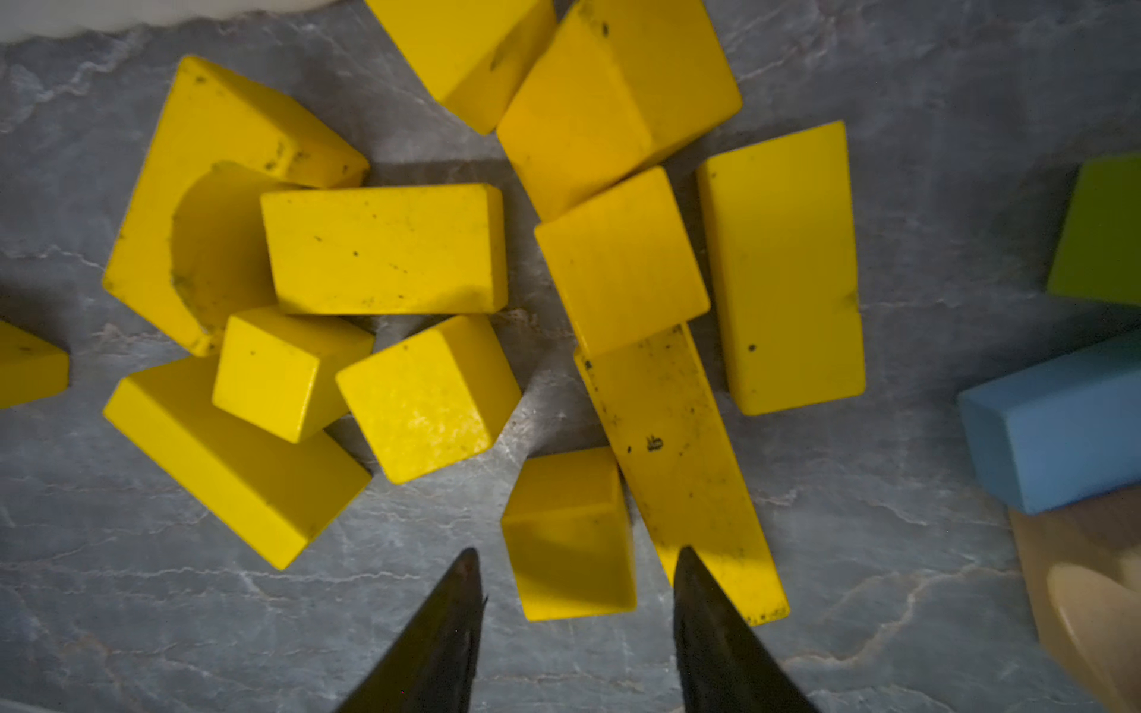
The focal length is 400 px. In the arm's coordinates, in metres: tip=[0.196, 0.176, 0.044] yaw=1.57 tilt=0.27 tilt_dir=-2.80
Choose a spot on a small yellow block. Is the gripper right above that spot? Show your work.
Small yellow block: at (569, 535)
Spot straight below the gripper: (577, 557)
Error right in the image ≈ -0.003 m
Error up in the image ≈ 0.006 m
Image right, in the arm's axes = (cos(yaw), sin(yaw)) = (cos(1.57), sin(1.57)) = (0.001, 1.000)
Image up, in the arm's axes = (-sin(yaw), cos(yaw)) = (-1.000, 0.001)
Move = error right × image right + error up × image up = -0.003 × (0.001, 1.000) + 0.006 × (-1.000, 0.001) = (-0.006, -0.003) m
Target = tip + move = (0.196, 0.176) + (-0.006, -0.003) = (0.190, 0.173) m
Length of the move = √((-0.006)² + (-0.003)²) = 0.007 m
Lined up (within 0.02 m)? 0.007 < 0.02, so yes
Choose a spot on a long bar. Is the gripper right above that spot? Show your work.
Long bar: at (680, 457)
Spot straight below the gripper: (577, 557)
Error right in the image ≈ 0.026 m
Error up in the image ≈ 0.020 m
Image right, in the arm's axes = (cos(yaw), sin(yaw)) = (cos(1.57), sin(1.57)) = (0.001, 1.000)
Image up, in the arm's axes = (-sin(yaw), cos(yaw)) = (-1.000, 0.001)
Move = error right × image right + error up × image up = 0.026 × (0.001, 1.000) + 0.020 × (-1.000, 0.001) = (-0.020, 0.026) m
Target = tip + move = (0.196, 0.176) + (-0.020, 0.026) = (0.176, 0.202) m
Length of the move = √((-0.020)² + 0.026²) = 0.033 m
Lined up (within 0.02 m)? 0.033 ≥ 0.02, so no
